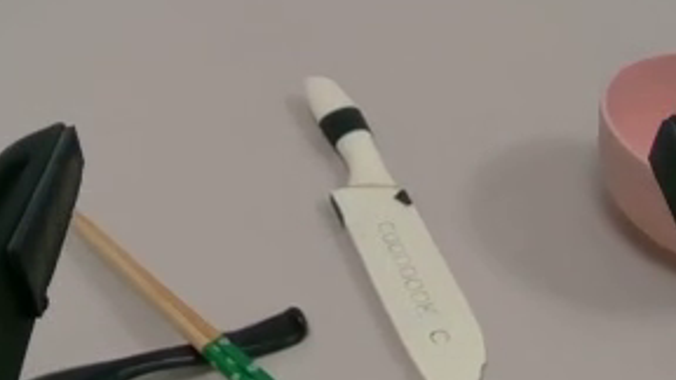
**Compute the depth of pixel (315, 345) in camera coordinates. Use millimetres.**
roughly 379 millimetres

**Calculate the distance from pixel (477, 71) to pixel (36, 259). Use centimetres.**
roughly 50.8 centimetres

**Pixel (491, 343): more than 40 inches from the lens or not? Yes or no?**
no

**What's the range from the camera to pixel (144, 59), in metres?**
roughly 0.592 metres

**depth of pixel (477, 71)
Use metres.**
roughly 0.583 metres

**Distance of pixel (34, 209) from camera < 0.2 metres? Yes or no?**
yes

